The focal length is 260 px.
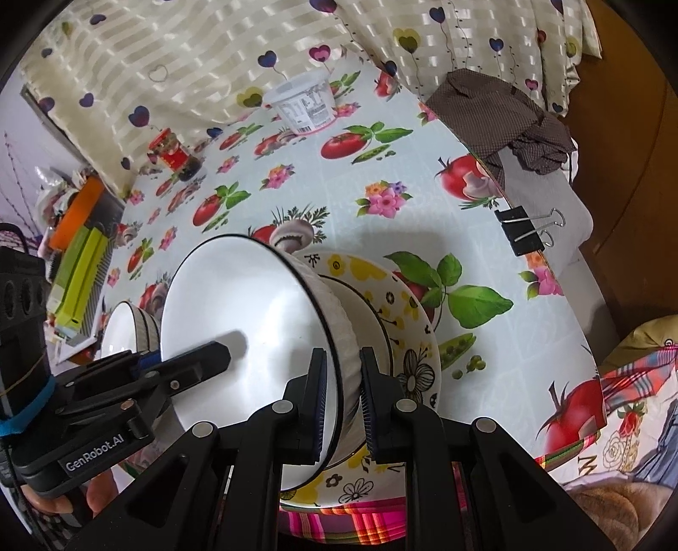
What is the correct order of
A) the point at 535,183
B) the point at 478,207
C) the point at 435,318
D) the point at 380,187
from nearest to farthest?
1. the point at 435,318
2. the point at 478,207
3. the point at 380,187
4. the point at 535,183

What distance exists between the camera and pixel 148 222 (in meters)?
0.50

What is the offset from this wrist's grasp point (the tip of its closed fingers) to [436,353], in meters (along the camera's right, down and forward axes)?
(0.052, -0.001, 0.002)

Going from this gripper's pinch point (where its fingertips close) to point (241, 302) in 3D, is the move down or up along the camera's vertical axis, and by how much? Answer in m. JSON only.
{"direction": "up", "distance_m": 0.028}

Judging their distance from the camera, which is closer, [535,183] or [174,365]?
[174,365]

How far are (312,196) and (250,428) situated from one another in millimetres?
279

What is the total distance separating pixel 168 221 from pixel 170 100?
33.8 cm

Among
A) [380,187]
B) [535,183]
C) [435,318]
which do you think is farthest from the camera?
[535,183]

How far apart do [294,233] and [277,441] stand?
243 mm

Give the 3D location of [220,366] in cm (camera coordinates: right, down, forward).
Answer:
(-6.8, 4.5, 13.4)

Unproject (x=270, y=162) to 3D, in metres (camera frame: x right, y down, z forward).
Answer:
(-0.111, -0.205, 0.380)

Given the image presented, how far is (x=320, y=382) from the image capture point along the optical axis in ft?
0.31

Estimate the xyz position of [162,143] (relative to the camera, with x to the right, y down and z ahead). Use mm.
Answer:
(-382, -315, 404)

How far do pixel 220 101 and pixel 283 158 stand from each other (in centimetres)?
36.1

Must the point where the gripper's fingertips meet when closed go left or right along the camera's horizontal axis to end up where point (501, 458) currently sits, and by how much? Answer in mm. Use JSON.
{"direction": "right", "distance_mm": 45}

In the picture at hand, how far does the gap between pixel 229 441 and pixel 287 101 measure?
41.5 cm

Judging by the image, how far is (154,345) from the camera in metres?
0.24

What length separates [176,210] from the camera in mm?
450

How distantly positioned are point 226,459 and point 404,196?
260mm

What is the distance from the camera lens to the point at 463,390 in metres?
0.16

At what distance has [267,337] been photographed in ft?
0.50

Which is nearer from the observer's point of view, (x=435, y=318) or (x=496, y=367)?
(x=496, y=367)

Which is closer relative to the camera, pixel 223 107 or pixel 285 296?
pixel 285 296

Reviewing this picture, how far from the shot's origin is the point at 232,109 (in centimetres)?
52.0

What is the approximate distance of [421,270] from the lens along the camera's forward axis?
0.21 m

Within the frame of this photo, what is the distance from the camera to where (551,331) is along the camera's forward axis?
0.14 metres

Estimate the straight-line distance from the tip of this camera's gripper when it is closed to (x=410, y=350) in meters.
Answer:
0.05
